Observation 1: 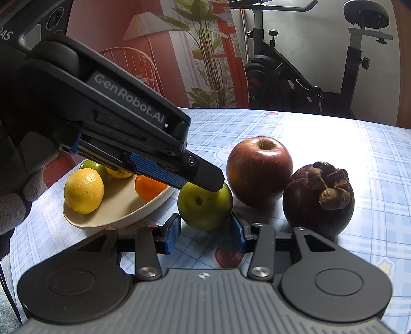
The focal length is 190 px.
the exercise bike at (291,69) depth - 824 millimetres
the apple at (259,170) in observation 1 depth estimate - 146 millimetres
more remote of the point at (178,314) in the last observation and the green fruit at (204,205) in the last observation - the green fruit at (204,205) in the last observation
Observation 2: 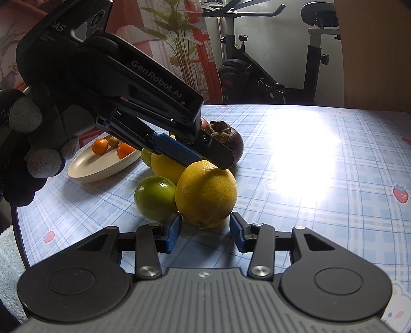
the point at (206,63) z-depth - 1055 millimetres
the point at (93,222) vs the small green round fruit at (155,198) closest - the small green round fruit at (155,198)
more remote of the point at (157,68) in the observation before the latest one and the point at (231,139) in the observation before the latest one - the point at (157,68) in the observation before the latest one
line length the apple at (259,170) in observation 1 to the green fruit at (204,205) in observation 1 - 51 millimetres
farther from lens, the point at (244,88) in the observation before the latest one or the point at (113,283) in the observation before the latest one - the point at (244,88) in the observation before the latest one
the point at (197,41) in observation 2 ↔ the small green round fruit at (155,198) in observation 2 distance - 1121 millimetres
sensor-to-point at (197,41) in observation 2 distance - 964 millimetres
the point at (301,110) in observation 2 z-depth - 358 millimetres
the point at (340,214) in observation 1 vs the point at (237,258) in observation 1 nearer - the point at (340,214) in observation 1
